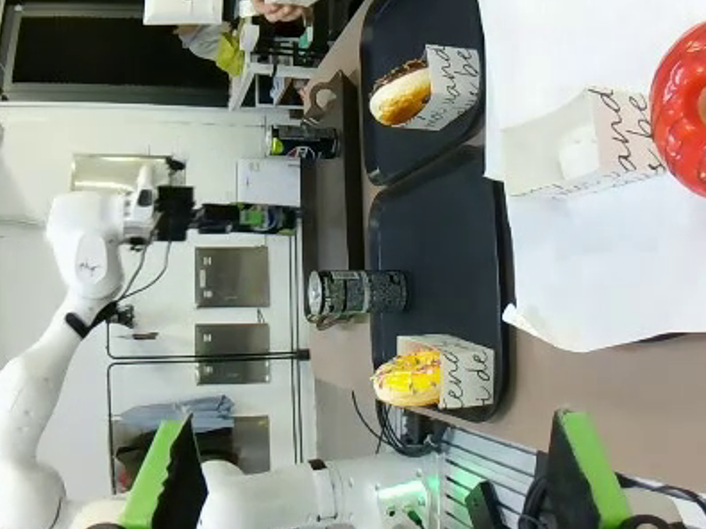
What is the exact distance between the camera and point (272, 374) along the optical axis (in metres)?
3.634

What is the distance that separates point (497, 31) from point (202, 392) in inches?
130.29

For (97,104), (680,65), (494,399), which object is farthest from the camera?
(97,104)

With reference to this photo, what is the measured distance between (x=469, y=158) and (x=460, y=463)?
0.531m

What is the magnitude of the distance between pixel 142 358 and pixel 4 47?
2.060 metres

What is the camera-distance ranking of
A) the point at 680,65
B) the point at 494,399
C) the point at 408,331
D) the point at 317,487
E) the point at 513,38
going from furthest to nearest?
the point at 317,487 > the point at 408,331 > the point at 494,399 > the point at 513,38 > the point at 680,65

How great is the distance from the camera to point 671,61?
0.307m

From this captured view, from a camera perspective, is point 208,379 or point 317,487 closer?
point 317,487

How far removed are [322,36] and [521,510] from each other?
7.356 ft

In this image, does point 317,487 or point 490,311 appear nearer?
point 490,311

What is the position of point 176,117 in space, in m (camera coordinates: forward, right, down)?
(3.610, -1.034, -0.855)

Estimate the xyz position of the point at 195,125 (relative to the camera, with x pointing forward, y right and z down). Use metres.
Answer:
(3.635, -0.918, -0.803)

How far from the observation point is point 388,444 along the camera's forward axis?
109.1cm

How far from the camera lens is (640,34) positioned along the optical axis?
36.8 centimetres

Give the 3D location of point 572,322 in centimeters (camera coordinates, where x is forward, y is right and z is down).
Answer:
(43.1, 15.3, 4.1)

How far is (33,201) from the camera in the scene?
11.149 ft

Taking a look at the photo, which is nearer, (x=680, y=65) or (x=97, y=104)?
(x=680, y=65)

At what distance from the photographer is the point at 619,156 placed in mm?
365

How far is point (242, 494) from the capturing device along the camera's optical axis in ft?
3.089

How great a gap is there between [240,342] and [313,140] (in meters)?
2.707

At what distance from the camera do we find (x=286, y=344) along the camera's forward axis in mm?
3652

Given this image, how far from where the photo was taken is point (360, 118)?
948mm

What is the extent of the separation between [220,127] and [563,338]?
11.379 ft
